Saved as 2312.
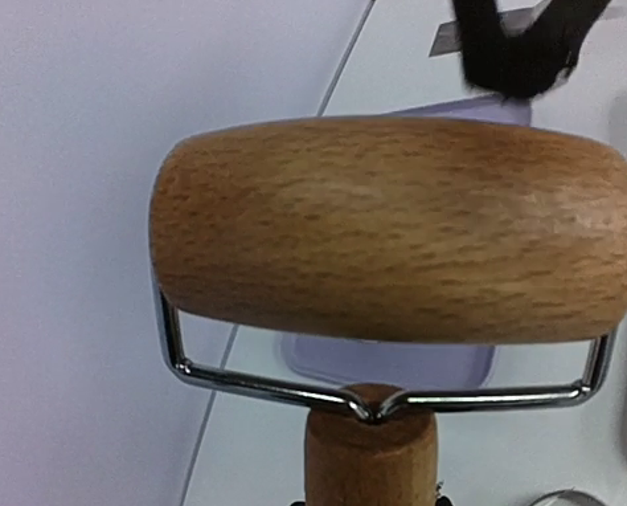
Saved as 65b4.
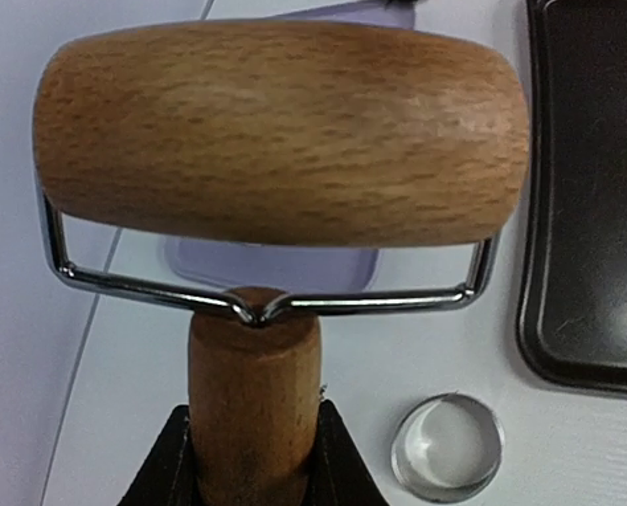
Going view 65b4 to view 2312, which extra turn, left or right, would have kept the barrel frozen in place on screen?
right
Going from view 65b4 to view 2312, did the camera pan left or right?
left
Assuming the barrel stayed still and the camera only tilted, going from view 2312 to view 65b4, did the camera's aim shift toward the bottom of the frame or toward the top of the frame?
toward the bottom of the frame
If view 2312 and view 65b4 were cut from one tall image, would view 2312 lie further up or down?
up
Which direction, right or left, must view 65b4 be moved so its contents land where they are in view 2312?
right
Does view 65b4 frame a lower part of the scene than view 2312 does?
yes
